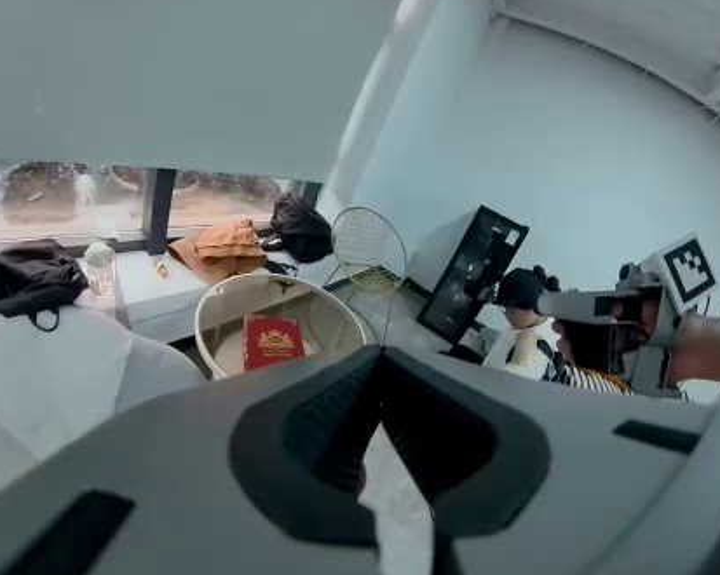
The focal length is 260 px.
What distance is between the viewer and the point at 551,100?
1.447 metres

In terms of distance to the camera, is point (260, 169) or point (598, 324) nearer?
point (598, 324)

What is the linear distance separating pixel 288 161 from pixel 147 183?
2.118 ft

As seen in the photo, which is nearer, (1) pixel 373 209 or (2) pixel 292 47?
(2) pixel 292 47

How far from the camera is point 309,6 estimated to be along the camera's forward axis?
2.187ft

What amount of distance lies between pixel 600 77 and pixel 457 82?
4.155ft

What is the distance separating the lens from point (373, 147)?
133.8 cm

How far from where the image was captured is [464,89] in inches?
67.57

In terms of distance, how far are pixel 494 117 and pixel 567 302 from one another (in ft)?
7.304

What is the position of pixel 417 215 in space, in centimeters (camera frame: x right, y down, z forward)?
(51.2, -63.4, 223.5)

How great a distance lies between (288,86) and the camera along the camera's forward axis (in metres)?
0.890

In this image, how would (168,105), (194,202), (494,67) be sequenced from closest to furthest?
(168,105) → (194,202) → (494,67)

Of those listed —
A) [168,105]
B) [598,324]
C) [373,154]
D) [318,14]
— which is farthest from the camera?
[373,154]

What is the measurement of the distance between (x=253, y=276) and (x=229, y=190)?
2.071 feet

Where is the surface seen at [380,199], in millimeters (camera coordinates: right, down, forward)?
(145, -617, 1774)

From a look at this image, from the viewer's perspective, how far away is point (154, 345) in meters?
0.658

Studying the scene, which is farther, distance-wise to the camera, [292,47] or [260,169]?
[260,169]

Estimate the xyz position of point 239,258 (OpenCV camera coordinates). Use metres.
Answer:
(-0.531, -0.111, 1.116)

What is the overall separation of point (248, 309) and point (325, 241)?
20.58 inches

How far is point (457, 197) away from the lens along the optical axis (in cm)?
204.4

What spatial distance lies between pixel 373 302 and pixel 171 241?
1424 millimetres

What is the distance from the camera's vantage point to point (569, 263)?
1.797 meters

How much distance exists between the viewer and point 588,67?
119.7 cm
